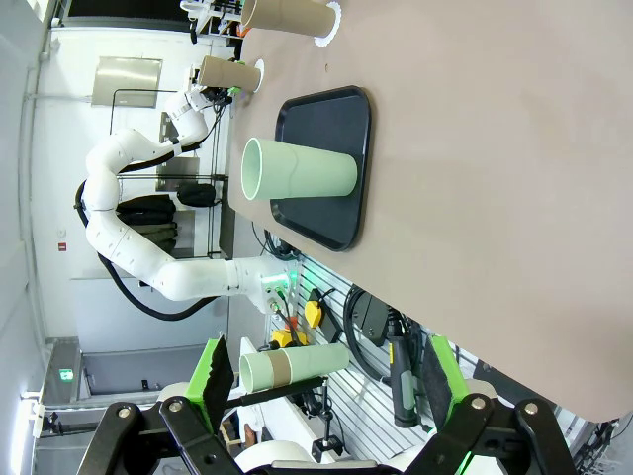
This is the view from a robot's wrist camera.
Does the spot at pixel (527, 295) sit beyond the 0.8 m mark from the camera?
No
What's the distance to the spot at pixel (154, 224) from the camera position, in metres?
The depth is 3.89 m.
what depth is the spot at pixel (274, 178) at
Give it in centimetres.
46 cm or so.
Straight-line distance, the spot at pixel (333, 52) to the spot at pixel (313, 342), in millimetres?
My estimate is 735 mm.
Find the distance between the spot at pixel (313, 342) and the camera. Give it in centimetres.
98 cm from the camera.
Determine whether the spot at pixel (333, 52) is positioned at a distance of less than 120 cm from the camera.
Yes
